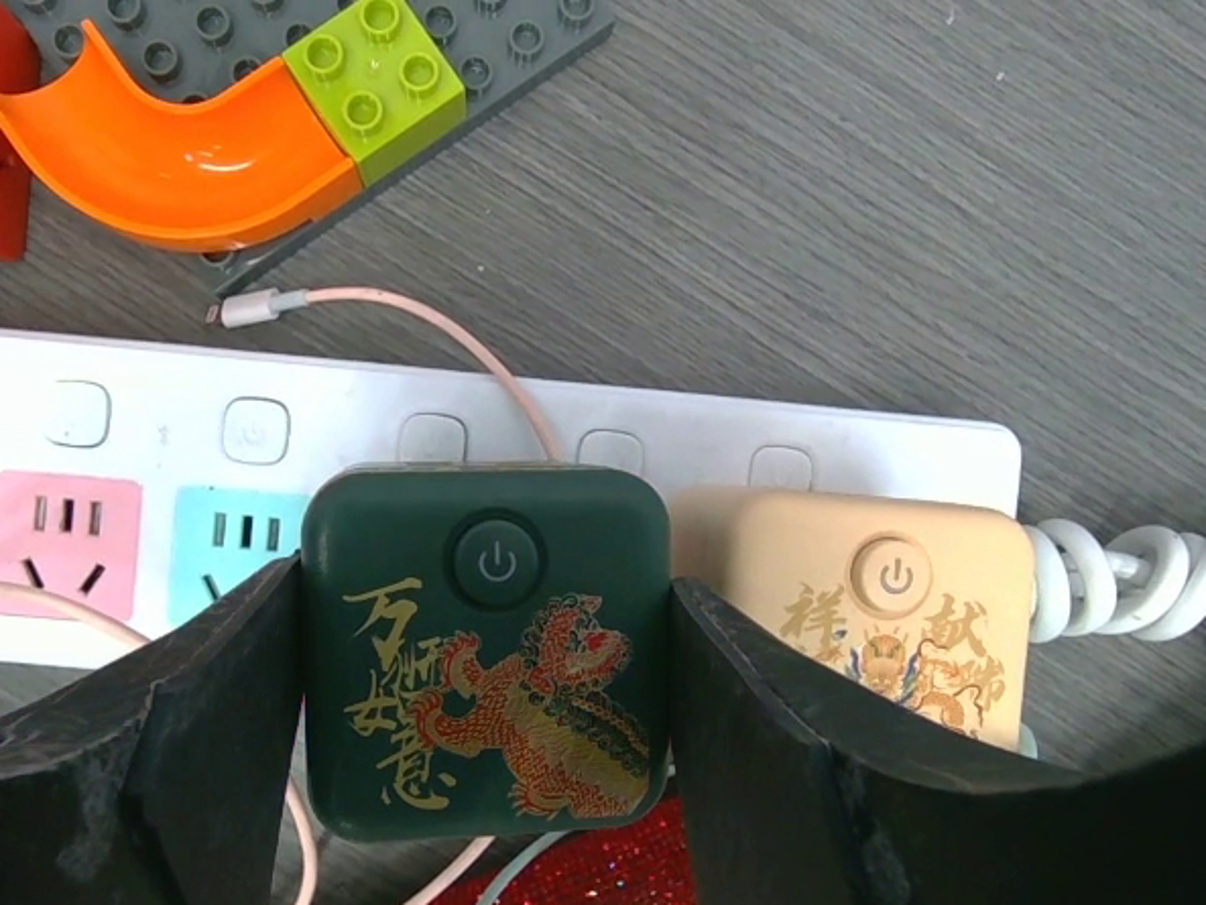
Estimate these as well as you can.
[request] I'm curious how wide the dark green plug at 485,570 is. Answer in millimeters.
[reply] Roughly 54 mm
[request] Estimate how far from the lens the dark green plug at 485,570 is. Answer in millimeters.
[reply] Roughly 130 mm
